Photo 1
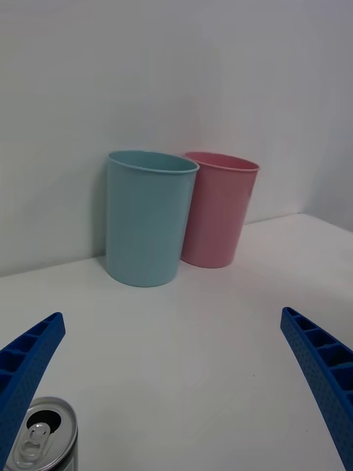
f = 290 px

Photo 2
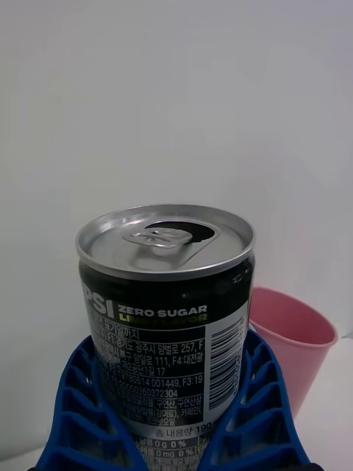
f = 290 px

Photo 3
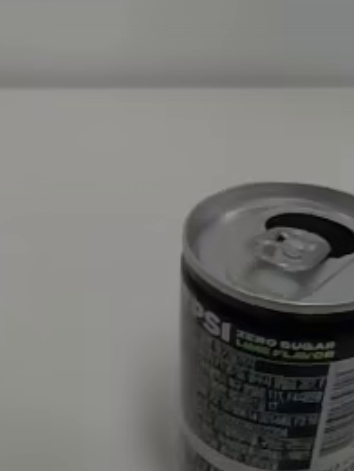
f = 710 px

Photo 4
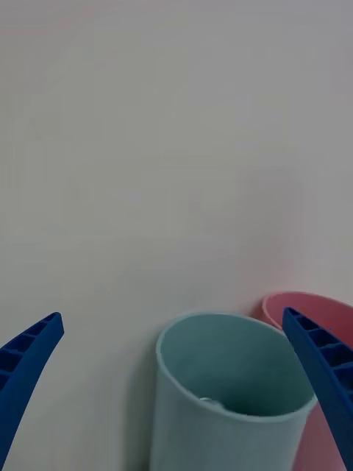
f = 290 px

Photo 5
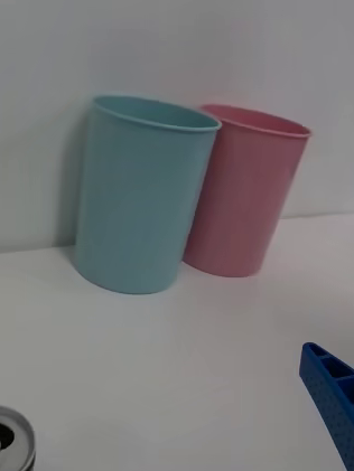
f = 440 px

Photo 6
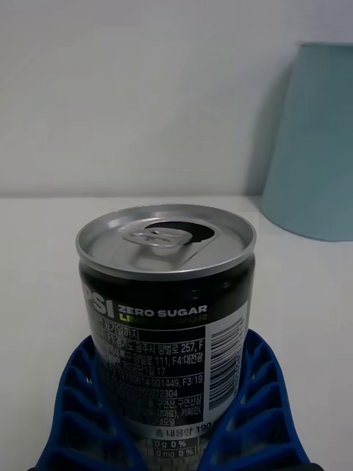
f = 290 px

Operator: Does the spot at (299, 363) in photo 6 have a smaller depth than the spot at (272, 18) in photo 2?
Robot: yes
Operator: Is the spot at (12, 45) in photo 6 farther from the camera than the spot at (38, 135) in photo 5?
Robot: no
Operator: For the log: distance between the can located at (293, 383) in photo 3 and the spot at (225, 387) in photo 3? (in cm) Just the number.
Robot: 1.6
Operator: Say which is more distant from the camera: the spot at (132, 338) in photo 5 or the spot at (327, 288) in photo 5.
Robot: spot at (327, 288) in photo 5
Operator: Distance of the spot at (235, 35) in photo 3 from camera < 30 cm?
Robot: no
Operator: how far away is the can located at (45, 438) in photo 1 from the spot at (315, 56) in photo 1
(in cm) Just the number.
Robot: 95.0
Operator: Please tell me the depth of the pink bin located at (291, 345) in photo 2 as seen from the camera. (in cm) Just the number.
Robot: 37.3
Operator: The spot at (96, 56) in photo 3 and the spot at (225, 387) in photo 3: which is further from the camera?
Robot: spot at (96, 56) in photo 3
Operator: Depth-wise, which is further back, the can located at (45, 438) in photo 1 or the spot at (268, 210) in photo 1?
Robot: spot at (268, 210) in photo 1
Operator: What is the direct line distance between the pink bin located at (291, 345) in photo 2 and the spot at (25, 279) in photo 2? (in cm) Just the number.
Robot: 32.9
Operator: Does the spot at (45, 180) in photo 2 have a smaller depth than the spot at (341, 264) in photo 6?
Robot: yes
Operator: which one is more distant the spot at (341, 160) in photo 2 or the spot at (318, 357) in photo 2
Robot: spot at (341, 160) in photo 2
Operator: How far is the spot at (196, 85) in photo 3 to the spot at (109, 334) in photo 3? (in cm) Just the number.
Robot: 29.3
